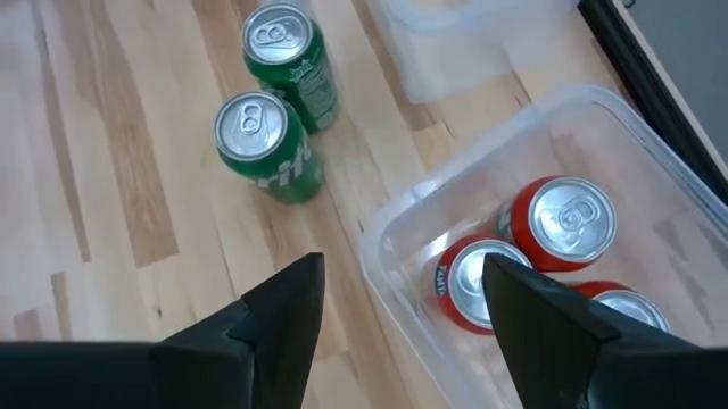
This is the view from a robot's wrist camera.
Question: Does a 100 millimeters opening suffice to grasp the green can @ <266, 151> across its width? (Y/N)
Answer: Y

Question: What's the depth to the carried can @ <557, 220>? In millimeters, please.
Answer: 233 millimeters

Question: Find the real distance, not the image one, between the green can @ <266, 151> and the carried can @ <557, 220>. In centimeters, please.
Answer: 19.9 centimeters

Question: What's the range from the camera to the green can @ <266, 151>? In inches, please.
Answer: 10.1 inches

